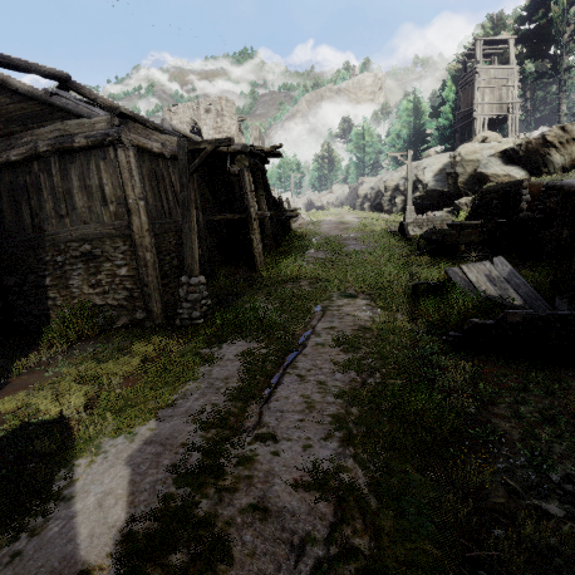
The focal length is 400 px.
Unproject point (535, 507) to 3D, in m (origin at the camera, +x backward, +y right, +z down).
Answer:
(-4.63, 2.61, 2.33)

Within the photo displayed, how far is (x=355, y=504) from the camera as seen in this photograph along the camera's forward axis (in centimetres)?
453

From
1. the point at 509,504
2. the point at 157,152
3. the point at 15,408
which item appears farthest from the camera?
the point at 157,152

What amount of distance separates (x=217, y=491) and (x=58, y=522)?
5.66ft

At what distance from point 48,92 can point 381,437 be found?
11.6 meters

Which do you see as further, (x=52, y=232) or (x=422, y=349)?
(x=52, y=232)

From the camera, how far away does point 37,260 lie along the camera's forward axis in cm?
1104

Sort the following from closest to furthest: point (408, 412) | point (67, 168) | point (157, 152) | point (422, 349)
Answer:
1. point (408, 412)
2. point (422, 349)
3. point (67, 168)
4. point (157, 152)

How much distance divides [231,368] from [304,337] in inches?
79.8

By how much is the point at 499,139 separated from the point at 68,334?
92.0ft

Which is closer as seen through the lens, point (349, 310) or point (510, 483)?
point (510, 483)

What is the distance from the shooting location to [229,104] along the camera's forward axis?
3088 cm

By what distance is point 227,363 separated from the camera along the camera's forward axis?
26.0 ft

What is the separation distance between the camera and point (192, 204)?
10.2 meters

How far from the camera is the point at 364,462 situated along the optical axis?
5155mm

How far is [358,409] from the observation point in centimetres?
622

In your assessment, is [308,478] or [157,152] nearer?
[308,478]

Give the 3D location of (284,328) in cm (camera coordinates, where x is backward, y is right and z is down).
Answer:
(-943, -11, 93)

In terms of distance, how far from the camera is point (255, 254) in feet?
50.8

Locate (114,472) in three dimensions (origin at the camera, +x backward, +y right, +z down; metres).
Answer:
(-5.02, -2.19, 2.32)

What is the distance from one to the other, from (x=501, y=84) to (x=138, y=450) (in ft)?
125

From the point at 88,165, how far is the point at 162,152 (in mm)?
2738

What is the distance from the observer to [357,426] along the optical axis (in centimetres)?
583
